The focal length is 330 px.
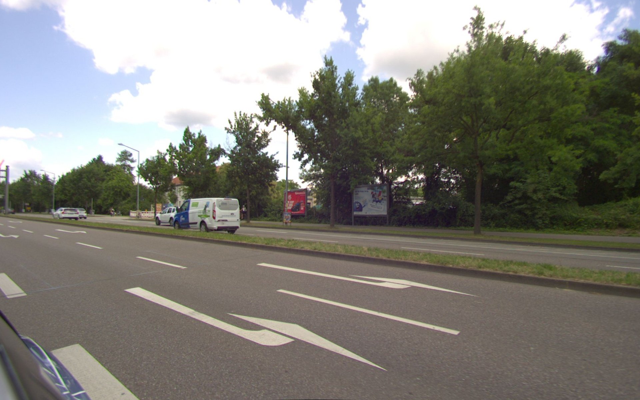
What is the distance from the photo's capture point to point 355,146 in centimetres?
2138

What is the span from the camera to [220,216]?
16.9 meters

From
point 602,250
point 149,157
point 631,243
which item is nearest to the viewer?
point 602,250

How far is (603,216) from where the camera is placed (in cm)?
1956

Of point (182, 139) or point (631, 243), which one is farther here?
point (182, 139)

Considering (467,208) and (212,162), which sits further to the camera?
(212,162)

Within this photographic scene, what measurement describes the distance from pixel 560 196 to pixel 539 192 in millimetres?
4518

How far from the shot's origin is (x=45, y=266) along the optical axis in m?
8.03

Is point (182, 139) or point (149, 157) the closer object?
point (182, 139)

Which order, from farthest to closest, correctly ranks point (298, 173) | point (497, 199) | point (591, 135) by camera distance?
point (298, 173) → point (497, 199) → point (591, 135)

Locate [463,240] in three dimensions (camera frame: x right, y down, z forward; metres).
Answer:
(7.35, 2.01, 16.44)

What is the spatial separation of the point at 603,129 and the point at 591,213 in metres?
6.54

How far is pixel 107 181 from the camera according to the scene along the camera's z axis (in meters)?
79.7

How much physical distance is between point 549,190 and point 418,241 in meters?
12.4

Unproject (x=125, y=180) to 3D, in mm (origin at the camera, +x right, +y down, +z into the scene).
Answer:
(-44640, -4090, 78175)

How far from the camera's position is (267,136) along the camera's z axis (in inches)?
1236

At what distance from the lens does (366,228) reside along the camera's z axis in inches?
992

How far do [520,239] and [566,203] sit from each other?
329 inches

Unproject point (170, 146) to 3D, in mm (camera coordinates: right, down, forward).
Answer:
(-15897, -5635, 36582)

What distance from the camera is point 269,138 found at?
31.3 meters

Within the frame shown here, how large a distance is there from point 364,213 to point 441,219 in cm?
744

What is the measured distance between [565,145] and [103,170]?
8985cm

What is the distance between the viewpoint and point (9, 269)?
7.86 meters
